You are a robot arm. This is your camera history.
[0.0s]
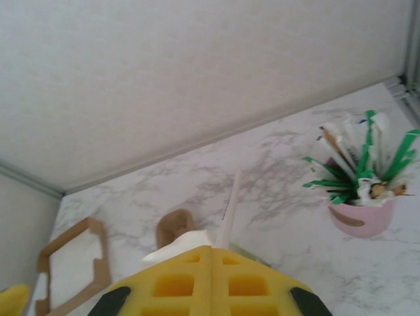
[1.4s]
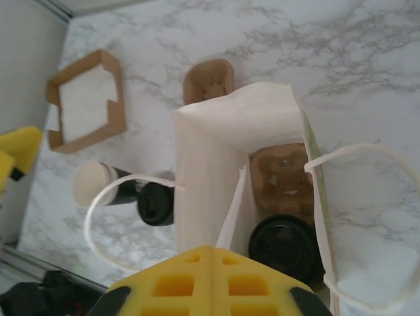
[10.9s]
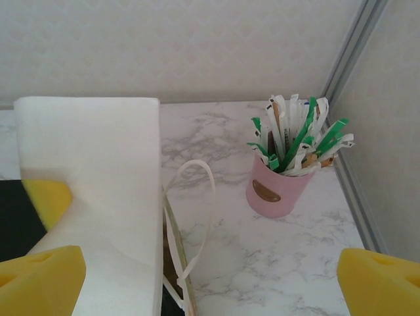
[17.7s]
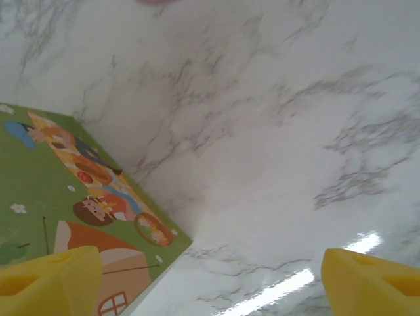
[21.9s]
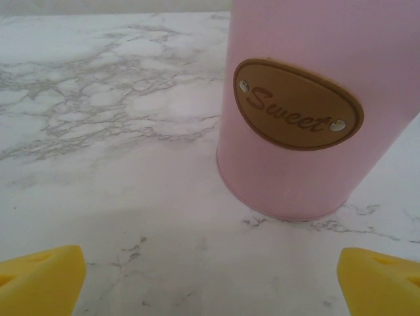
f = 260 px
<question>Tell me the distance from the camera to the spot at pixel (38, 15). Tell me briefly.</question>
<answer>365 millimeters.</answer>
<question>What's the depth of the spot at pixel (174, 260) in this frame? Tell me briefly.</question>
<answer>About 151 millimeters.</answer>
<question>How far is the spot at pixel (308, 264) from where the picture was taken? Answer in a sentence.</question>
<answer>It's roughly 153 millimeters from the lens.</answer>
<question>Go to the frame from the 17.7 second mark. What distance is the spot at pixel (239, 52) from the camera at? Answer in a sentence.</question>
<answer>The depth is 259 millimeters.</answer>
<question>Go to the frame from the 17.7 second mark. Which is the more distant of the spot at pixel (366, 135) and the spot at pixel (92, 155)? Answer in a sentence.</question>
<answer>The spot at pixel (92, 155) is the more distant one.</answer>
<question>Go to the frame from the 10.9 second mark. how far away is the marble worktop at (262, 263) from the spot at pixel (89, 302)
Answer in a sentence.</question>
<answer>My estimate is 368 millimeters.</answer>
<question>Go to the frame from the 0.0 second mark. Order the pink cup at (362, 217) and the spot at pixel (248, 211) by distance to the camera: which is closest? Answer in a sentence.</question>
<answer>The nearer one is the pink cup at (362, 217).</answer>
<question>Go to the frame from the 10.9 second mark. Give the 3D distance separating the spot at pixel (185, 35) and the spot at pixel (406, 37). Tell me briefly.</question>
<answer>About 432 millimeters.</answer>
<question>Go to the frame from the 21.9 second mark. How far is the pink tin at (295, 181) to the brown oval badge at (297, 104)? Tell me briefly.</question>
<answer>roughly 49 millimeters</answer>
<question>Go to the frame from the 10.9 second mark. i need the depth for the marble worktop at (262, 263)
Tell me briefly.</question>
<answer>Maybe 472 millimeters.</answer>
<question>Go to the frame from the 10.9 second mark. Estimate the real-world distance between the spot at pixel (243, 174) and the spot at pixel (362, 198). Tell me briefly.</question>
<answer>Somewhere around 267 millimeters.</answer>
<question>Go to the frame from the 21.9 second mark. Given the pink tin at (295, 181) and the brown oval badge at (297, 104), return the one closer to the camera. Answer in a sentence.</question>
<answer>The brown oval badge is closer.</answer>
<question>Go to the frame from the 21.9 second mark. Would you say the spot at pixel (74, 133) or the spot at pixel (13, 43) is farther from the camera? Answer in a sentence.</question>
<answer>The spot at pixel (13, 43) is further away.</answer>
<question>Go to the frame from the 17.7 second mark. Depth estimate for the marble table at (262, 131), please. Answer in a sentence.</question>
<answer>I'd say 253 millimeters.</answer>
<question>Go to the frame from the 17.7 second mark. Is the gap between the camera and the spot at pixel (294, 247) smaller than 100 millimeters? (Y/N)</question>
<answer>N.</answer>
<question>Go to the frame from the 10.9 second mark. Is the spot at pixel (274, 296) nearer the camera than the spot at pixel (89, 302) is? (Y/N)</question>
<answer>N.</answer>
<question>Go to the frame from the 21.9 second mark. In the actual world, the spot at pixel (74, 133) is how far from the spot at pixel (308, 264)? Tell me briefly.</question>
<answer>Around 200 millimeters, point to point.</answer>
